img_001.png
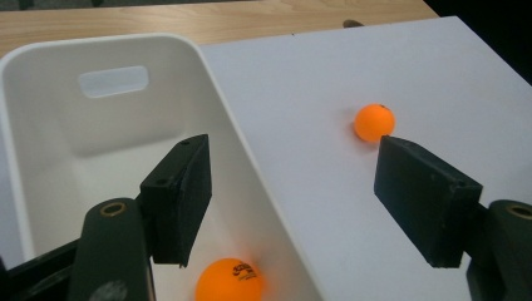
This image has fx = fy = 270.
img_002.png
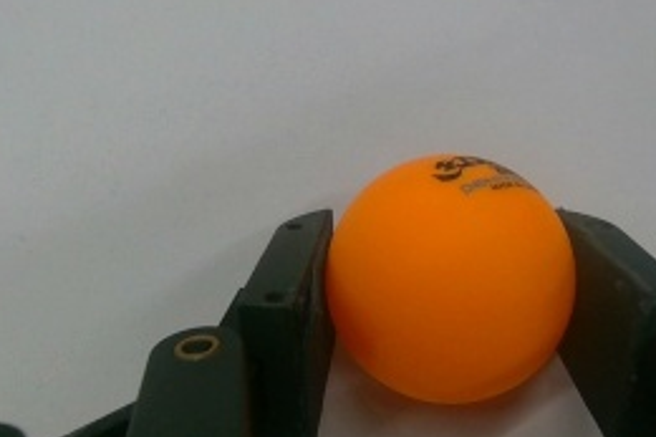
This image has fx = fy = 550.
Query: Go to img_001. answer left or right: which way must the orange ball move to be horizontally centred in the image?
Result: left
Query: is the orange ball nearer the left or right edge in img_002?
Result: right
